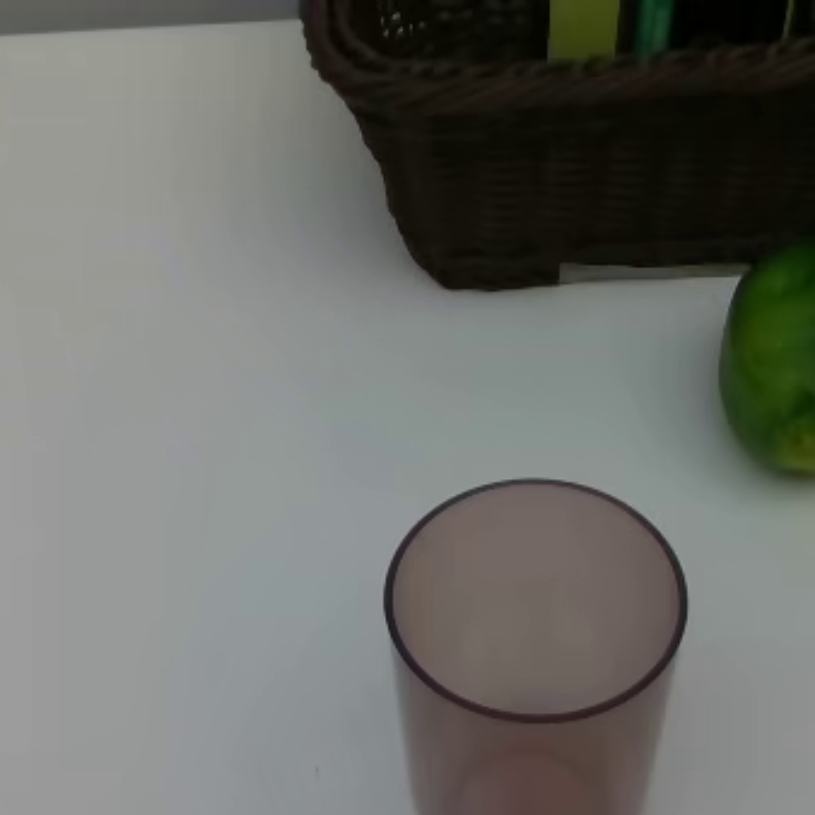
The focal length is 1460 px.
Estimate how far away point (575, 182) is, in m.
0.506
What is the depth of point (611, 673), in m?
0.374
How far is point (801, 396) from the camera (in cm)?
44.9
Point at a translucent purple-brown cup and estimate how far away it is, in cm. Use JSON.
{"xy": [534, 589], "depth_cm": 38.0}
